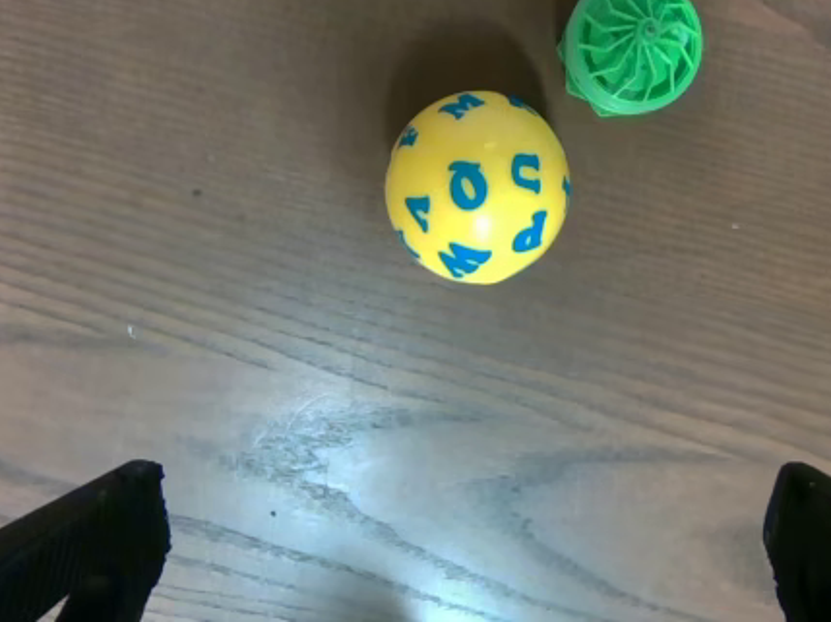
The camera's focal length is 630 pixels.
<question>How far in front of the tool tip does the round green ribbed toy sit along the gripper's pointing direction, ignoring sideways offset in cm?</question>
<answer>17.0 centimeters</answer>
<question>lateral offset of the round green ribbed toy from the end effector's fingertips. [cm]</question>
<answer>right 6.3 centimeters</answer>
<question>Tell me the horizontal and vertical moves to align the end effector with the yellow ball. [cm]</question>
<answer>right 0.6 centimeters, up 1.3 centimeters</answer>
